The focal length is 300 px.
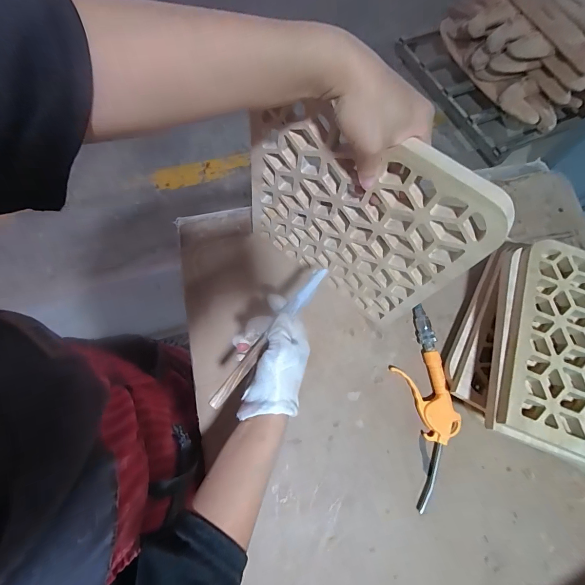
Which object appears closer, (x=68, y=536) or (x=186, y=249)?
(x=68, y=536)

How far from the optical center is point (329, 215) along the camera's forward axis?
1.243ft

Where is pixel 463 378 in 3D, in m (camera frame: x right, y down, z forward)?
(0.253, 0.127, 0.448)

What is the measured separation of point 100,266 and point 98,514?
1805mm

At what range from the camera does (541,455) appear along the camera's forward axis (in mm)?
462

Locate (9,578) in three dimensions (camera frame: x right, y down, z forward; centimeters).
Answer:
(-13.4, 13.5, 14.4)

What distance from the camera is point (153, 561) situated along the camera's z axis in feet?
0.820

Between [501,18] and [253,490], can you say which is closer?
[253,490]

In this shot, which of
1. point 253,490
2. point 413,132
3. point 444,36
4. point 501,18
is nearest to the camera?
point 413,132

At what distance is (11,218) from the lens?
161.4cm

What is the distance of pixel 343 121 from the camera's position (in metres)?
0.240

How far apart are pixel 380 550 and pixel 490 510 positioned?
0.577ft

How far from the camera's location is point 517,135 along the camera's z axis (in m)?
2.045

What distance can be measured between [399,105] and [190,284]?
0.413 m

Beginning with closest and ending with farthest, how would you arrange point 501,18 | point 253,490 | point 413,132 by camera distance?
point 413,132
point 253,490
point 501,18

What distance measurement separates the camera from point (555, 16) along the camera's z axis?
156.1 cm

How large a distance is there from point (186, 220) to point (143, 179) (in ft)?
4.937

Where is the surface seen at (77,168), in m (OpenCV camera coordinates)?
(-1.256, -0.723, 1.773)

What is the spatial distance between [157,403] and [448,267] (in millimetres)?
395

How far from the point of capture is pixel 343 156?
0.303 metres

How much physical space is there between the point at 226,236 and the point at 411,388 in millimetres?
409

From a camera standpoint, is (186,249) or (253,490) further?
(186,249)

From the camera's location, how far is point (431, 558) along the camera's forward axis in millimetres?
425
